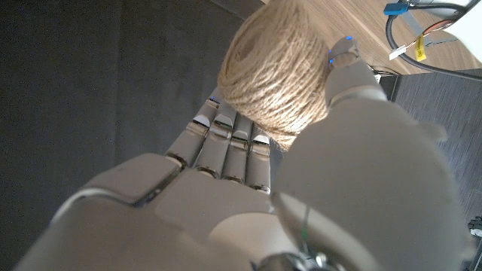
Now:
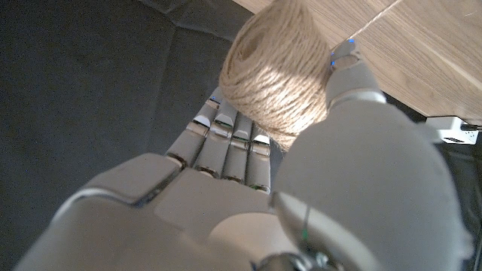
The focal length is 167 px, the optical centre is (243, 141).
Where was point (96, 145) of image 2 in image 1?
[63, 93]
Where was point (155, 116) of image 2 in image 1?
[119, 63]
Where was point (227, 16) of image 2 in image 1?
out of view
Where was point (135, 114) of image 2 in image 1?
[98, 61]
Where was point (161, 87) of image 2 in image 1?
[120, 34]
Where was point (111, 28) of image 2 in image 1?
out of view
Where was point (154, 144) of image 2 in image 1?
[123, 91]
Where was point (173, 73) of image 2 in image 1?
[130, 19]
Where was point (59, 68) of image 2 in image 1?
out of view
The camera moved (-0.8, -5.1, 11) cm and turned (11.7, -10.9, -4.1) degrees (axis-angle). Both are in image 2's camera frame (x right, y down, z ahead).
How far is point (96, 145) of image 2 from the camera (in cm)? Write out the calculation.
Match in image 1: (63, 93)
Lens distortion: small
With the camera's turn undone = (63, 93) rotated by (-11.7, 10.9, 4.1) degrees = (127, 124)
Disparity in x = 127 - 96 = 31 px
Pixels from centre = 127 - 243 = -116 px
Depth = (focal length * move right - pixels from centre * move ahead) / disparity = (167 * (-0.8) - (-116) * 11) / 31 = (-133.6 - (-1276)) / 31 = 1142.4 / 31 = 36.9 cm
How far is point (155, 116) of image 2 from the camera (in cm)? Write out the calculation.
Match in image 1: (119, 63)
Lens distortion: small, but non-square pixels can throw off triangulation
Depth by eye: about 38.6 cm
